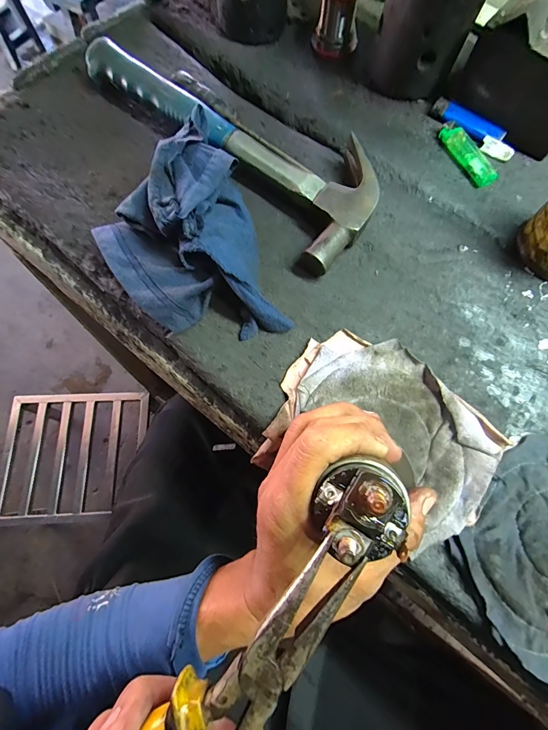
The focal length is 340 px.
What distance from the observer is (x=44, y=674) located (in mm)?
225

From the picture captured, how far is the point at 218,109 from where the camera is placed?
34.6 cm

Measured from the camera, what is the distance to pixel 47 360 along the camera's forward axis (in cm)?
115.8

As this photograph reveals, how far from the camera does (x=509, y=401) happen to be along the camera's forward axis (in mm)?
280

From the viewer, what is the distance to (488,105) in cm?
35.0

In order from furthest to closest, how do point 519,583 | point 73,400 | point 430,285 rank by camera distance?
point 73,400 > point 430,285 > point 519,583

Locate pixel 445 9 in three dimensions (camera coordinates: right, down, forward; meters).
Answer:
(0.155, -0.322, 0.307)

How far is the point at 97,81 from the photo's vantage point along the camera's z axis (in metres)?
0.353

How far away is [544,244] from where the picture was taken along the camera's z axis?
0.965ft

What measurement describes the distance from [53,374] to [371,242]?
118.1cm

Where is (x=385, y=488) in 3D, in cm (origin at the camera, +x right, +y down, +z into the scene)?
(5.1, 5.6, 15.5)

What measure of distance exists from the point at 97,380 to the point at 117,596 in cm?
101.5

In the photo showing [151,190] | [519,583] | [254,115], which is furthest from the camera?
[254,115]

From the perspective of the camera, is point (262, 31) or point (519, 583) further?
point (262, 31)

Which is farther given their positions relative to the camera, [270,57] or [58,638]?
[270,57]

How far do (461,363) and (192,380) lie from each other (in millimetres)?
233

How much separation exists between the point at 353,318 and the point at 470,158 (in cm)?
21.1

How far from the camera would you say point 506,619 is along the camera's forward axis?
0.219 m

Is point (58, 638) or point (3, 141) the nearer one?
point (58, 638)

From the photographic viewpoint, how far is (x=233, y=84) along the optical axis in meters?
0.410

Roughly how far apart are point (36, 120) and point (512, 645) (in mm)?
606

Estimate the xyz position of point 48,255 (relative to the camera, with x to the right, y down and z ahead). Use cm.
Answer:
(-22.2, -10.8, 33.4)

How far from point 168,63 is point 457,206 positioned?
0.363 m
